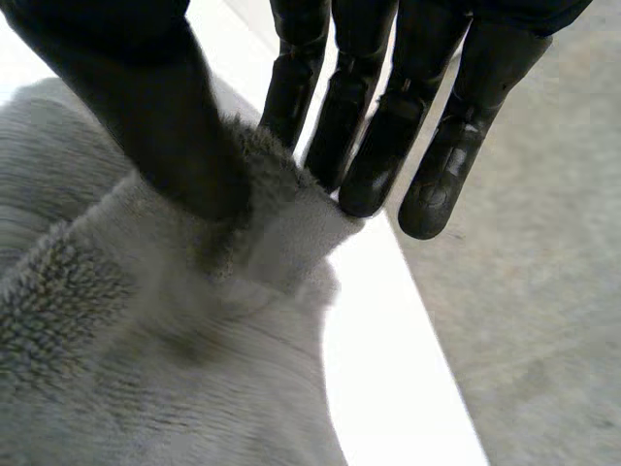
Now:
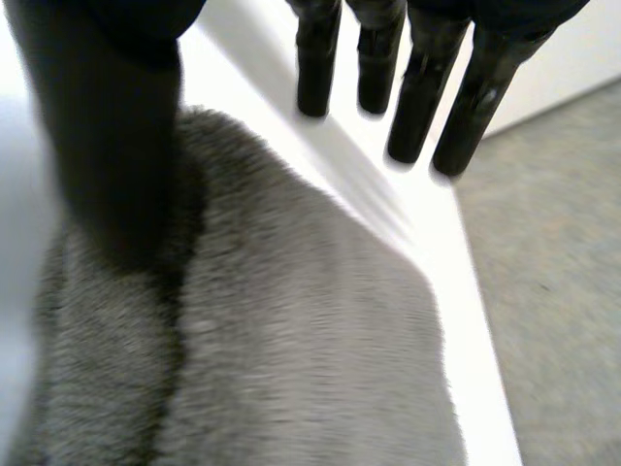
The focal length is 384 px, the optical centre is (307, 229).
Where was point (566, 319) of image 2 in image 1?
[479, 262]
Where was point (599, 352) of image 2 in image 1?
[510, 285]
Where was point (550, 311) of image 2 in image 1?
[465, 257]
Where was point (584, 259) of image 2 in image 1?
[486, 203]
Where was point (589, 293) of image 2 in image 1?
[495, 233]
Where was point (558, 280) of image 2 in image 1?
[467, 227]
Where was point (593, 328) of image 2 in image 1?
[503, 264]
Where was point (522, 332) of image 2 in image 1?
[445, 282]
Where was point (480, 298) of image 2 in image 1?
[403, 259]
